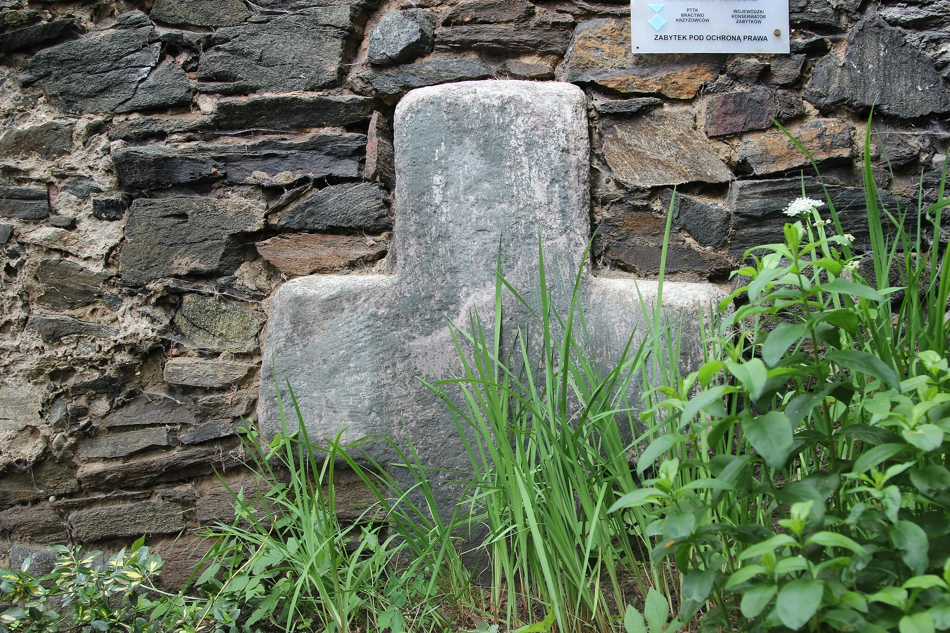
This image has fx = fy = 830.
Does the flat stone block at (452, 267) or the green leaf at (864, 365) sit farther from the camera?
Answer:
the flat stone block
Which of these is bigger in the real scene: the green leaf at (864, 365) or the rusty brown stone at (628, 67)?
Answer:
the rusty brown stone
